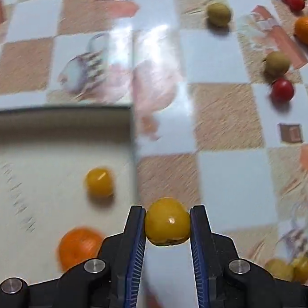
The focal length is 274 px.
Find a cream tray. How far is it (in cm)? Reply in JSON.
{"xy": [18, 124], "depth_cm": 20.2}
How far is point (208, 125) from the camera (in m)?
0.235
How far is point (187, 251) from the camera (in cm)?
19.9
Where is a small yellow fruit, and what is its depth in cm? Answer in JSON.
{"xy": [100, 183], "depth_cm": 18.9}
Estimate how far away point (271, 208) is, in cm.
21.6
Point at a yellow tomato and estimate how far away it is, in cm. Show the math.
Position in the image: (167, 221)
Edge pixels: (166, 197), (168, 246)
Apparent span = √((168 - 166)² + (246 - 197)²) = 49 px
Physical span ≈ 2.2 cm
Distance from the camera = focal length × physical span / apparent span = 274 × 2.2 / 49 = 12.3 cm
